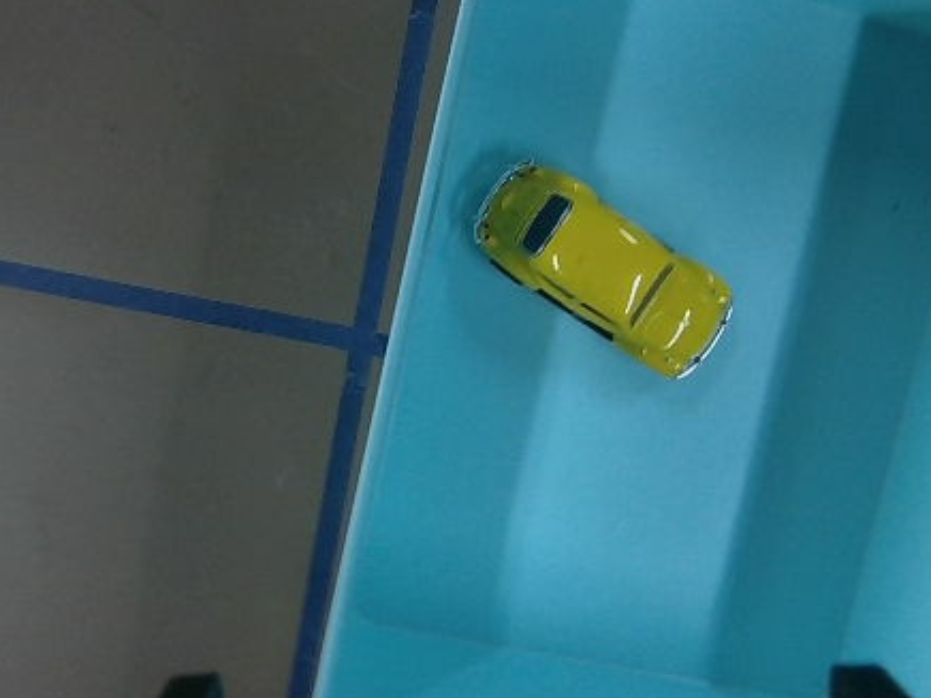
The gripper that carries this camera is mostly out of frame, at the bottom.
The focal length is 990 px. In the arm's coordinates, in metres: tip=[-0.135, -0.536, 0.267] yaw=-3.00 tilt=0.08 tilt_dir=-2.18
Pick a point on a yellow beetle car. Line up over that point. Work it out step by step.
Yellow beetle car: pixel (658, 302)
Going straight down, the gripper lands at: (442, 437)
Error right in the picture ≈ 0.083 m
Error up in the picture ≈ 0.057 m
Picture right, in the arm's axes = (cos(yaw), sin(yaw)) = (cos(-3.00), sin(-3.00)) = (-0.990, -0.141)
Picture up, in the arm's axes = (-sin(yaw), cos(yaw)) = (0.141, -0.990)
Move = error right × picture right + error up × picture up = 0.083 × (-0.990, -0.141) + 0.057 × (0.141, -0.990) = (-0.074, -0.068) m
New position = tip + move = (-0.135, -0.536) + (-0.074, -0.068) = (-0.209, -0.604) m
Distance to move = √((-0.074)² + (-0.068)²) = 0.100 m
Lined up already (within 0.02 m)? 0.100 ≥ 0.02, so no
